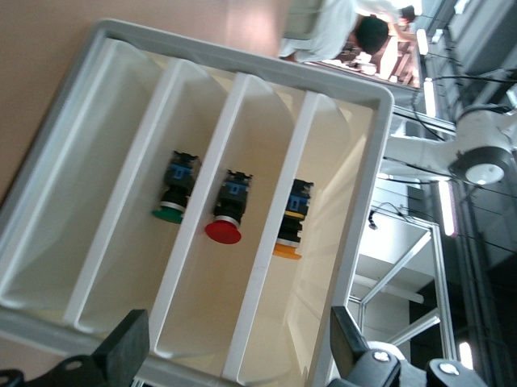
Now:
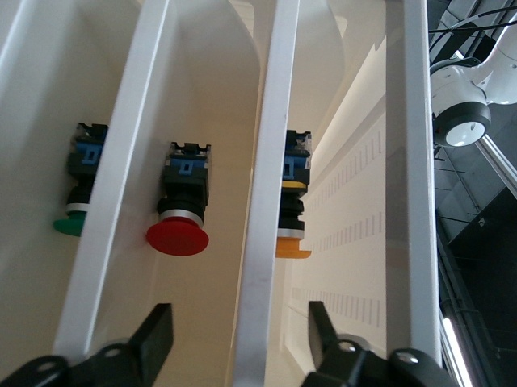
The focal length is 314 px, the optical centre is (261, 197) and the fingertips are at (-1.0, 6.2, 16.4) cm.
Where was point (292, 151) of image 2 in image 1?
[299, 194]
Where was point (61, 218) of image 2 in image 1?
[158, 209]
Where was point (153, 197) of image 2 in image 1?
[212, 204]
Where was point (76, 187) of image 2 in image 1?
[167, 191]
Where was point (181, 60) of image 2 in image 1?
[242, 123]
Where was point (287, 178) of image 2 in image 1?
[293, 210]
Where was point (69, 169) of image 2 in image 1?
[165, 180]
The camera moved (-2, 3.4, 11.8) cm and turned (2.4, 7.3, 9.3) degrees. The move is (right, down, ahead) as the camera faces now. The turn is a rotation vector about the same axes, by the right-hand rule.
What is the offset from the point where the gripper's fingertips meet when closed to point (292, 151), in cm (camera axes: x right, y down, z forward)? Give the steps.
Same point in image 1: (299, 194)
Lens distortion: small
With the camera's turn undone = (299, 194) rotated by (-2.4, -7.3, -9.3) degrees = (259, 204)
Parallax in y = 204 - 151 = 53 px
Pixels from centre = 204 - 197 = 7 px
Depth = (focal length · move down - pixels from centre · move ahead) / parallax = (314 · 3.4 - 7 · 11.8) / 53 = (1067.6 - 82.6) / 53 = 985 / 53 = 18.6 cm
Right of the camera = (x - centre x) · depth / focal length = (292 - 261) · 18.6 / 314 = 1.8 cm
Down from the camera = (y - centre y) · depth / focal length = (151 - 197) · 18.6 / 314 = -2.7 cm
Offset = (right, down, depth) - fingertips = (1.8, -2.7, 18.6) - (-1.0, 6.2, 16.4) = (2.8, -8.9, 2.2) cm
Between the fingers? no
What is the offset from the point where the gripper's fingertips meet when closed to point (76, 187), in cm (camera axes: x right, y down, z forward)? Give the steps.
Same point in image 1: (167, 191)
Lens distortion: small
With the camera's turn undone = (167, 191) rotated by (-2.4, -7.3, -9.3) degrees = (123, 224)
Parallax in x = 123 - 76 = 47 px
Pixels from centre = 123 - 261 = -138 px
Depth = (focal length · move right - pixels from centre · move ahead) / parallax = (314 · (-2) - (-138) · 11.8) / 47 = (-628 - (-1628.4)) / 47 = 1000.4 / 47 = 21.3 cm
Right of the camera ≈ -12.7 cm
Down from the camera ≈ -0.7 cm
Offset = (right, down, depth) - fingertips = (-12.7, -0.7, 21.3) - (-1.0, 6.2, 16.4) = (-11.7, -6.9, 4.9) cm
Between the fingers? no
